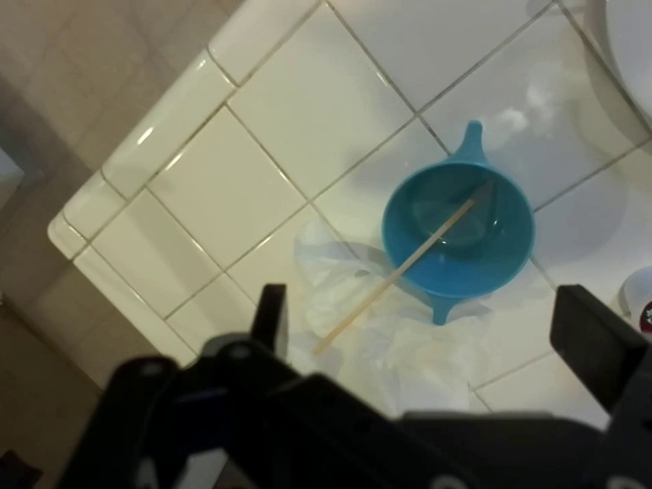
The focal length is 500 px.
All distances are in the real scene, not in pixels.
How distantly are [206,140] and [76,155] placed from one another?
1346 mm

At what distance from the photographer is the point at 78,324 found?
6.156 feet

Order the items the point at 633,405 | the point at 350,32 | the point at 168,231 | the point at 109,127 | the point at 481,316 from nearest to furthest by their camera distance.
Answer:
the point at 633,405, the point at 350,32, the point at 481,316, the point at 168,231, the point at 109,127

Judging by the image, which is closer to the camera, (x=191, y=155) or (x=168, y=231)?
(x=191, y=155)

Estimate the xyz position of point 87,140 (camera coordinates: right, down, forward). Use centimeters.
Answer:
(-72.8, -31.6, 152.8)

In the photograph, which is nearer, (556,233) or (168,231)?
(556,233)

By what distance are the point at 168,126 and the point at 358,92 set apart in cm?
16.3

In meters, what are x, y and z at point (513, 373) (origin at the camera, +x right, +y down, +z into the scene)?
(0.161, 0.111, 0.427)

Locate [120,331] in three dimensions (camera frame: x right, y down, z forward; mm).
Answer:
(-752, 317, 1833)

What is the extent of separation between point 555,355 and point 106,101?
143.2 cm

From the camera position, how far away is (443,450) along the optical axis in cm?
8.2

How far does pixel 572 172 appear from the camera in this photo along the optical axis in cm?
35.3

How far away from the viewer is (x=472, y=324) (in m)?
0.42

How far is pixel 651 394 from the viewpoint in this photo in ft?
0.30

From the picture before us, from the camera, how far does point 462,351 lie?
1.404ft

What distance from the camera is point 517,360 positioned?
422 mm

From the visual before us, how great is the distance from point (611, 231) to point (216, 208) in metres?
0.31

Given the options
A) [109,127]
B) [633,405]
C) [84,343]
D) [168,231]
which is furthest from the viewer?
[84,343]

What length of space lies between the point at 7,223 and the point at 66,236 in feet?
4.97

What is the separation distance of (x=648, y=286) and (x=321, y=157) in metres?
0.25

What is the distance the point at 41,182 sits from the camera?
5.359ft

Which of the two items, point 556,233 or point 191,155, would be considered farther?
point 191,155

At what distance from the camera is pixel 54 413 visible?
195.9 centimetres
